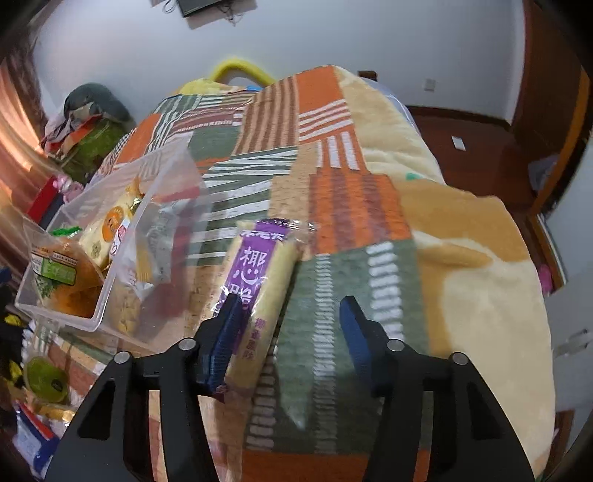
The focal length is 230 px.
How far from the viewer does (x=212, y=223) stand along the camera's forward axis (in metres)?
0.19

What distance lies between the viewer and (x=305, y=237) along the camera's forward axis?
0.503 feet

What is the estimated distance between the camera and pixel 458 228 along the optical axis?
133mm

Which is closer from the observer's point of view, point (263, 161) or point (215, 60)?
point (263, 161)

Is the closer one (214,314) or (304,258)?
(214,314)

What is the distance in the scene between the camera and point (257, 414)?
0.324 ft

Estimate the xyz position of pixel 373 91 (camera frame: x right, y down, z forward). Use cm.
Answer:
(15.7, -29.5, 33.9)

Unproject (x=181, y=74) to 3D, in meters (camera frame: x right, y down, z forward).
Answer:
(-0.696, -1.100, 1.026)

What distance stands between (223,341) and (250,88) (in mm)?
752

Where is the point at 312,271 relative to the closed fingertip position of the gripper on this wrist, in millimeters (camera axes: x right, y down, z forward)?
(13, -22, 11)

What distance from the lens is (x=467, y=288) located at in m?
0.11

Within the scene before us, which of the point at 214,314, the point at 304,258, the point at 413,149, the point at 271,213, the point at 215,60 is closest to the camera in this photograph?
the point at 214,314

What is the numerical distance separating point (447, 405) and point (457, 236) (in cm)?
11.7

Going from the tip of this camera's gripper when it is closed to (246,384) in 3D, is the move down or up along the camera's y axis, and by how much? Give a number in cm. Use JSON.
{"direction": "down", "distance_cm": 3.6}

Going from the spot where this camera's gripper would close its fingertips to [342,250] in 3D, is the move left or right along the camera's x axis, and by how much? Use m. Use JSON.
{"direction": "right", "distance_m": 0.031}

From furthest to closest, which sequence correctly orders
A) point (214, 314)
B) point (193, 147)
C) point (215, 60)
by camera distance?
point (215, 60) > point (193, 147) > point (214, 314)

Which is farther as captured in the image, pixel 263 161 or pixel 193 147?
pixel 193 147

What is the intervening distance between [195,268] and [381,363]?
14.5 centimetres

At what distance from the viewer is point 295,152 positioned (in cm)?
34.9

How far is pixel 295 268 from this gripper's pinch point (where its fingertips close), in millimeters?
28

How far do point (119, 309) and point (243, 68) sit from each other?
145.4 cm

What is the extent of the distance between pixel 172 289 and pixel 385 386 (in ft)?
0.43

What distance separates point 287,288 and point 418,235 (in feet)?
0.28

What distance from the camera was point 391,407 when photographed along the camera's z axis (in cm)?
4.8

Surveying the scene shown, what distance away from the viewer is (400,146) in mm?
289

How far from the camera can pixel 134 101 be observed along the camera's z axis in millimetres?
1102

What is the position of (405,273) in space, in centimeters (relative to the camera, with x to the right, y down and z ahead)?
(6.5, 1.5, 11.8)
